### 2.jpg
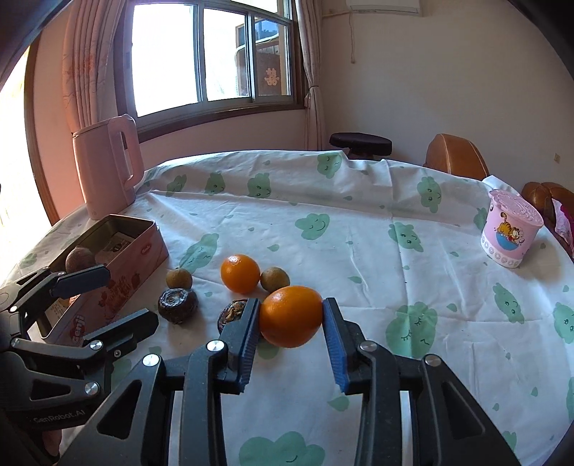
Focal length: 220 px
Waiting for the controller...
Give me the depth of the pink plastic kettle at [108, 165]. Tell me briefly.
The depth is 32.3 centimetres.
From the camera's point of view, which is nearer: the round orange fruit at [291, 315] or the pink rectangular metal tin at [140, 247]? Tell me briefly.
the round orange fruit
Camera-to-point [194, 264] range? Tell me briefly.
The camera is 23.4 centimetres from point [194, 264].
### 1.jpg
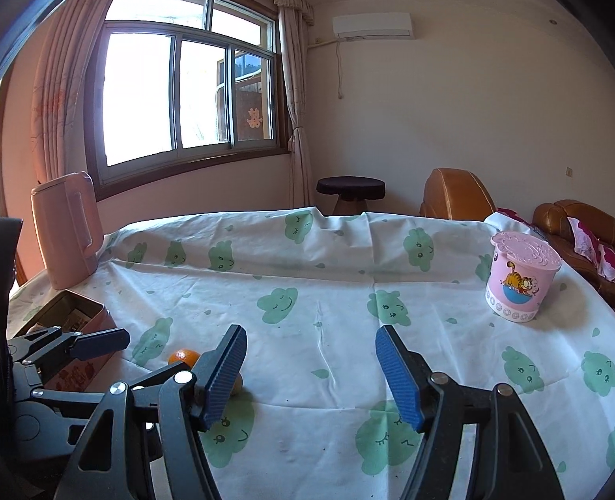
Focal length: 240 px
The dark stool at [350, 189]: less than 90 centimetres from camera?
nope
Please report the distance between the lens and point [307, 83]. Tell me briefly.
Maybe 212.6 centimetres.
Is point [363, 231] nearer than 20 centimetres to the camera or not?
nope
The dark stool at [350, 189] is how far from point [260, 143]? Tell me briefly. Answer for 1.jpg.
roughly 89.3 centimetres
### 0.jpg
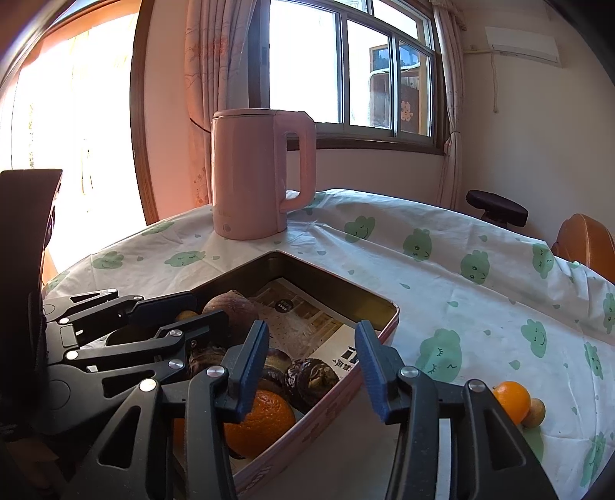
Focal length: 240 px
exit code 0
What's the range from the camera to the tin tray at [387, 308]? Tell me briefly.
Roughly 18.1 centimetres from the viewpoint.
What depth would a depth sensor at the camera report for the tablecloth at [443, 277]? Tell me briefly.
Approximately 27.5 centimetres.
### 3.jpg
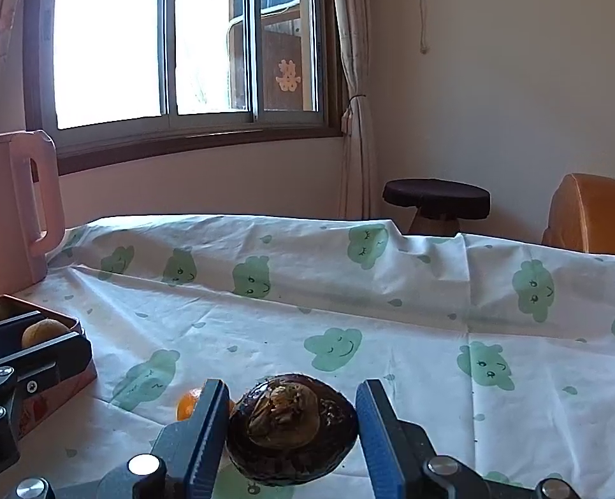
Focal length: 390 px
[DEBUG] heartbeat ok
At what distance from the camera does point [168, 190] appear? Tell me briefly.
About 145.2 centimetres.
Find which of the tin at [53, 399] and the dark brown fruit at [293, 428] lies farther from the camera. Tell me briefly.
The tin lies farther out.
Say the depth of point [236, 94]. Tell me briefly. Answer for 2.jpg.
Approximately 142.4 centimetres.
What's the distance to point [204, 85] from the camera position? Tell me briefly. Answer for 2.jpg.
About 110.6 centimetres from the camera.
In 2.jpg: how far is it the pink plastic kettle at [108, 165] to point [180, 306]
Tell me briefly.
Looks like 40.0 centimetres.
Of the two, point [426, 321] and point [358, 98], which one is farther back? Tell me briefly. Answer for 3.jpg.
Point [358, 98] is deeper.
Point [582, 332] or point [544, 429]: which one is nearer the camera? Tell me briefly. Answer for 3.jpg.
Looks like point [544, 429].
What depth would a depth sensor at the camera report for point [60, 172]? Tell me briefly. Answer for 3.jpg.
That's 108.1 centimetres.
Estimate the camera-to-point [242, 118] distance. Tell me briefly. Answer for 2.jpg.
About 144.1 centimetres.
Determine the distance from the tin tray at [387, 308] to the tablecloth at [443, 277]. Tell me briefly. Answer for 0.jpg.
It comes to 14.8 centimetres.
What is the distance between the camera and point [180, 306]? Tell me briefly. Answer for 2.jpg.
Somewhere near 16.3 centimetres.
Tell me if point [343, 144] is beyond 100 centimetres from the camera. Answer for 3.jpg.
yep
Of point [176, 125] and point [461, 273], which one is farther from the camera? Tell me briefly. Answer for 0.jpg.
I'd go with point [176, 125].
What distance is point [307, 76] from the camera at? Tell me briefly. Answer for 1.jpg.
Somewhere near 208.6 centimetres.
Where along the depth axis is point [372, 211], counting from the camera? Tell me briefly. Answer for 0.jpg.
Estimated at 36.7 centimetres.
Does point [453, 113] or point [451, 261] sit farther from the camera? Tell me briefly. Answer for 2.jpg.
Looks like point [453, 113].
